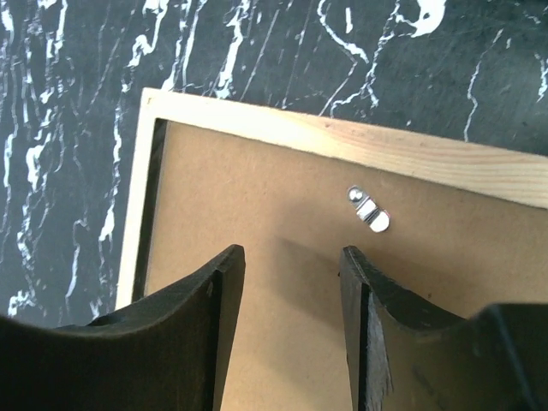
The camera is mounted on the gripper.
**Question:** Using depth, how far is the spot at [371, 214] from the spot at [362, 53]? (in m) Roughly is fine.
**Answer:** Straight line: 0.07m.

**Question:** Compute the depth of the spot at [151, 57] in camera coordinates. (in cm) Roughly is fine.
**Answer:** Roughly 24cm.

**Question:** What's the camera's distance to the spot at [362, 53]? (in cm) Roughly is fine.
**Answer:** Maybe 16cm.

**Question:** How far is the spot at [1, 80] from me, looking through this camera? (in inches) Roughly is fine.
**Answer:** Somewhere near 15in.

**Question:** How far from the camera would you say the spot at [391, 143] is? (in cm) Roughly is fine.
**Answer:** I'd estimate 13cm.

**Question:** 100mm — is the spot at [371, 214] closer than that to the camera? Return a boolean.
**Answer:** false

